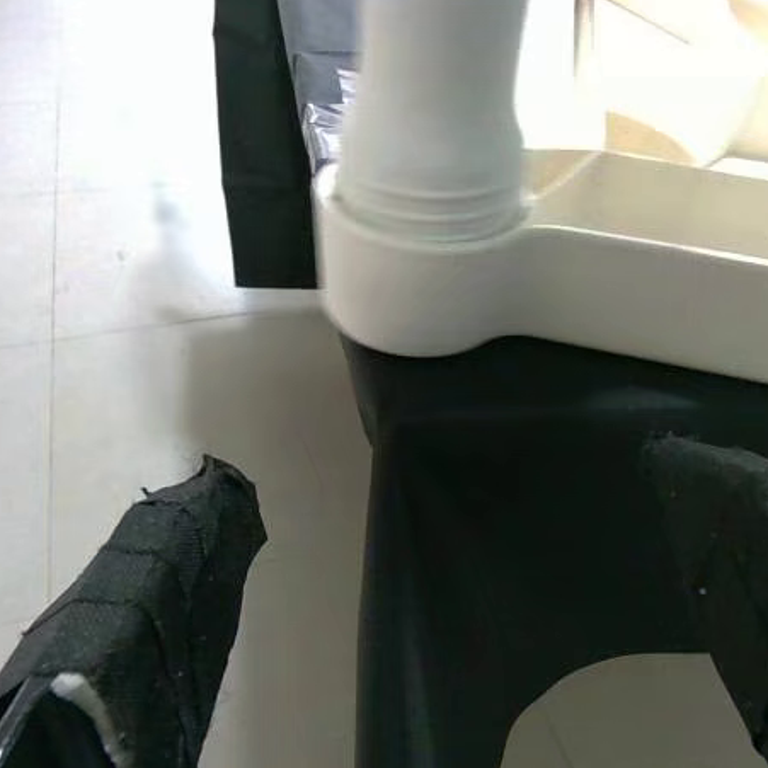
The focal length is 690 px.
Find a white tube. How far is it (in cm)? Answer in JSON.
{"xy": [431, 138], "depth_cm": 15.9}
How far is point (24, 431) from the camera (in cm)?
94.9
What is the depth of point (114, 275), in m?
1.200
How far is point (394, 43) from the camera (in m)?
0.150
